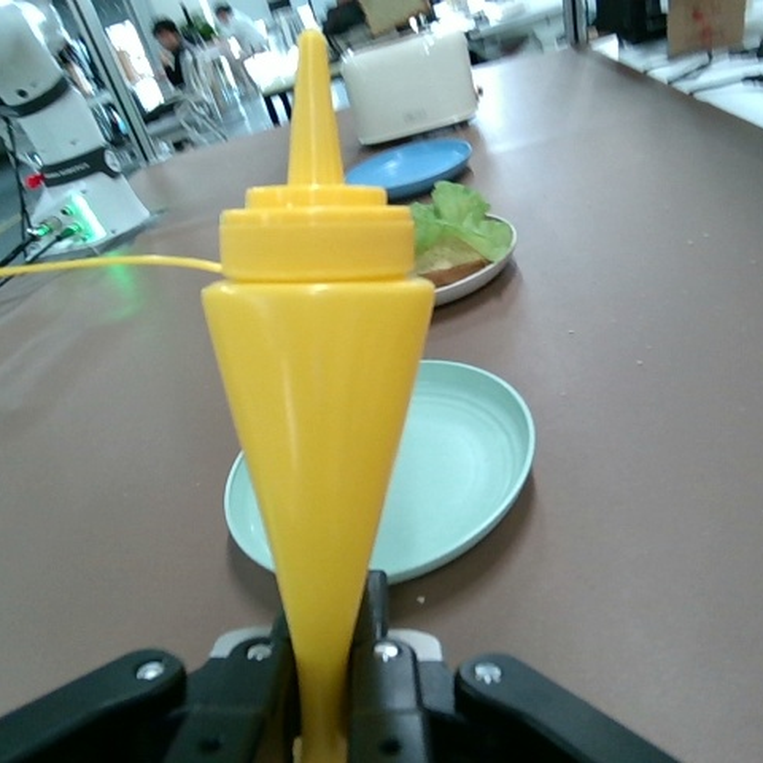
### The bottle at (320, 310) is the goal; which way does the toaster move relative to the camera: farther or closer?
closer

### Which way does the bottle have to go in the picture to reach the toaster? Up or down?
up

